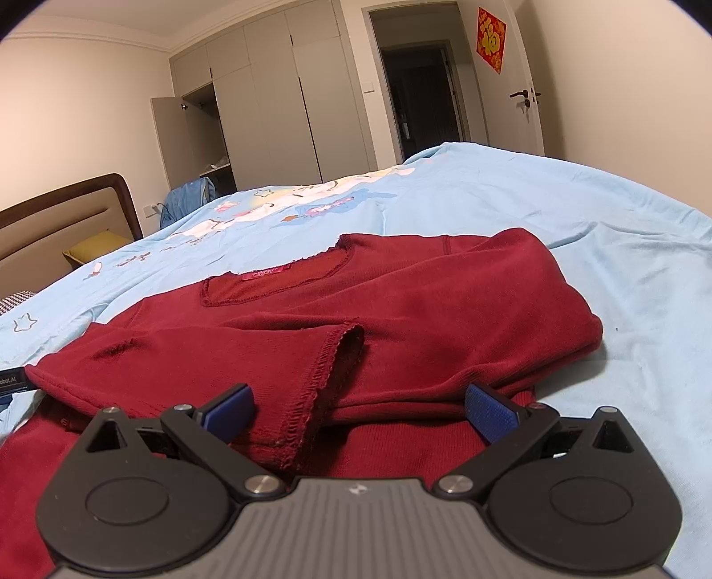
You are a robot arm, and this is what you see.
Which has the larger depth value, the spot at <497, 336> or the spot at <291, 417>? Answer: The spot at <497, 336>.
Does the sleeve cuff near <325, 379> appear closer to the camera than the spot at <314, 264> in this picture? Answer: Yes.
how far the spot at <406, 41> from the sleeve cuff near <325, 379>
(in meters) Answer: 3.986 meters.
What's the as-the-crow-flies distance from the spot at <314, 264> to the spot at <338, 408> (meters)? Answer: 0.224 meters.
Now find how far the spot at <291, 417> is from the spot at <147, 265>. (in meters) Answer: 0.757 meters.
